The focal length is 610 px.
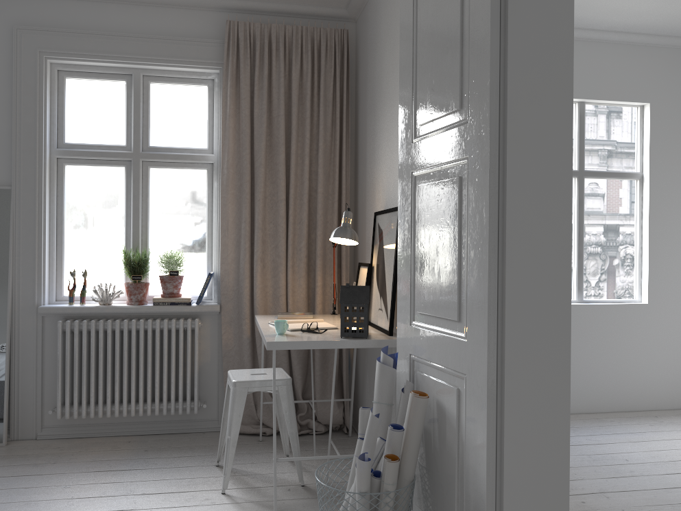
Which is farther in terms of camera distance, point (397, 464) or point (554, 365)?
point (397, 464)

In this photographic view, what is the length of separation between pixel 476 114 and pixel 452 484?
1.24m

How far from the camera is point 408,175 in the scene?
7.94 ft

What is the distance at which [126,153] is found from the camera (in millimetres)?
3920

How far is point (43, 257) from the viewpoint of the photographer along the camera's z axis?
12.4 feet

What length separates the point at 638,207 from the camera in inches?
182

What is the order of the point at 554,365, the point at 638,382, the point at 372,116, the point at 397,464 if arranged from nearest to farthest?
the point at 554,365 < the point at 397,464 < the point at 372,116 < the point at 638,382

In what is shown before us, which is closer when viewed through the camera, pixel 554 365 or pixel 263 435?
pixel 554 365

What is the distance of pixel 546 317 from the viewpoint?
192 centimetres

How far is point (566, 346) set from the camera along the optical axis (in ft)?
6.34

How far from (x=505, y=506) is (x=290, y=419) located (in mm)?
1387

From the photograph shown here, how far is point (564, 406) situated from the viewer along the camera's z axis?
6.34 ft

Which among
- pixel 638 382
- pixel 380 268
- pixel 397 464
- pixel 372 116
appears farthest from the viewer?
pixel 638 382

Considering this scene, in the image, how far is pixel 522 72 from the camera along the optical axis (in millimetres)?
1896

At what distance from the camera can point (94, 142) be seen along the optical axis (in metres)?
3.93

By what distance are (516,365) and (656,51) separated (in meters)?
3.72

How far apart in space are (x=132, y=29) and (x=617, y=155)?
667cm

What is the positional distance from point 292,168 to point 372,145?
0.59m

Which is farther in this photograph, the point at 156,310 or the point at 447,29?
the point at 156,310

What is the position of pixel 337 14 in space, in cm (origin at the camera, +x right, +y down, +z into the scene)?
(-2, -161, 404)

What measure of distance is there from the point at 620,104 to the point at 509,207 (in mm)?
3275

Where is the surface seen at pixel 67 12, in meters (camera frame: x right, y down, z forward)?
(-1.70, -1.52, 3.78)

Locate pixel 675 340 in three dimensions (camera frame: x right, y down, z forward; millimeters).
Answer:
(2530, 643, 4600)
